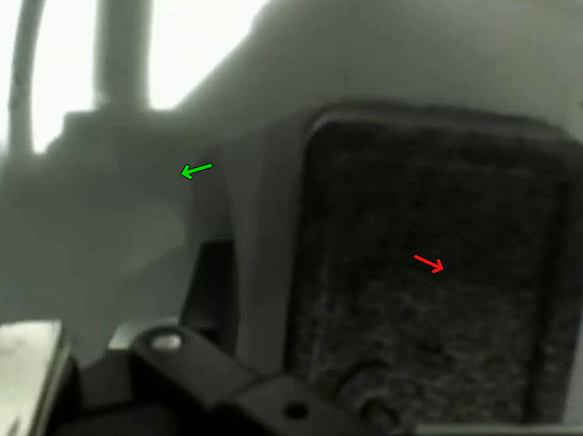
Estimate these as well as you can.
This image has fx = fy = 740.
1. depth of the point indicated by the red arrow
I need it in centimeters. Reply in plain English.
From the viewpoint of this photo, the point indicated by the red arrow is 14 centimeters away.
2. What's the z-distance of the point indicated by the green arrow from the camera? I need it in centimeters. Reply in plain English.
Relative to the camera, the point indicated by the green arrow sits at a depth of 16 centimeters.
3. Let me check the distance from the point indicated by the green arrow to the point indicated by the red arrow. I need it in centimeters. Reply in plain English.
A straight line from the point indicated by the green arrow to the point indicated by the red arrow would be 6 centimeters long.
